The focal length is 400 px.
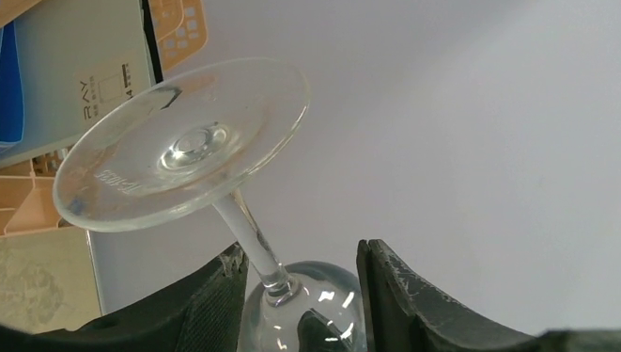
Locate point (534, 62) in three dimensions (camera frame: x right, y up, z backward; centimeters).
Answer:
(35.7, 18.0, -62.1)

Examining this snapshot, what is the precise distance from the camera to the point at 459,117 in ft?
2.098

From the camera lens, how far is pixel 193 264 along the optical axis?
2.327 feet

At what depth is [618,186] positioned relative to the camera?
59.4 cm

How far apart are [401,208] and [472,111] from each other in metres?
0.193

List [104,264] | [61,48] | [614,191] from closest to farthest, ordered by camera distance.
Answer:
[61,48] < [614,191] < [104,264]

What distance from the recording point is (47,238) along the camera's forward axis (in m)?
0.607

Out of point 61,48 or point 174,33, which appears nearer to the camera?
point 61,48

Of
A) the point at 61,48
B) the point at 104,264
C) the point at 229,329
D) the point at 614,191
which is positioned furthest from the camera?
the point at 104,264

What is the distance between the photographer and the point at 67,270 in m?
0.632

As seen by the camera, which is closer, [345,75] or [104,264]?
[345,75]

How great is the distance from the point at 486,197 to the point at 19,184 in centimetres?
63.2

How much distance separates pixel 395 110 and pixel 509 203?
23.6 centimetres

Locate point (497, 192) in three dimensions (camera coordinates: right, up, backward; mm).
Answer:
(299, -26, -625)

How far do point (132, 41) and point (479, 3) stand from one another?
0.534 m

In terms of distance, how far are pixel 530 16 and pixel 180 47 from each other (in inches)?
21.76

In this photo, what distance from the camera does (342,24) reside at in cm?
67.9

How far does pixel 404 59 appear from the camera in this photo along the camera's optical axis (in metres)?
0.658

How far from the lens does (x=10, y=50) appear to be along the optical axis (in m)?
0.411

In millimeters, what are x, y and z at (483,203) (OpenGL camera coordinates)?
(277, -44, -629)

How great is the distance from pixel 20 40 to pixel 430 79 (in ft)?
1.769

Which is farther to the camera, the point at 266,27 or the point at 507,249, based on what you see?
the point at 266,27

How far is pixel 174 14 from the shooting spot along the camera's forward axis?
21.63 inches
